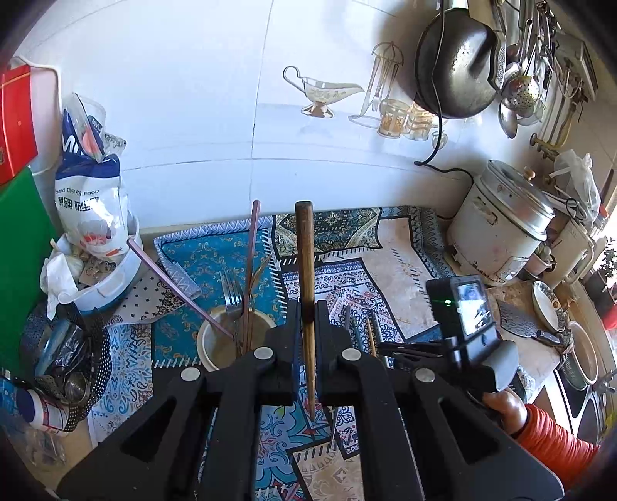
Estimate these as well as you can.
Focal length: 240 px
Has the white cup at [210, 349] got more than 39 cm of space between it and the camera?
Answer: no
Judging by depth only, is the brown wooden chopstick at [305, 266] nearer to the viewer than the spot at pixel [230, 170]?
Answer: yes
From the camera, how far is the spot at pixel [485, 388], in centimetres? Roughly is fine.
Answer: 12 cm
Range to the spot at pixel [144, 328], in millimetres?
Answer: 290 mm
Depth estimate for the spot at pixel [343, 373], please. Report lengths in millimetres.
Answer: 72 mm
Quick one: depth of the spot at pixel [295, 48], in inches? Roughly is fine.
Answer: 10 in
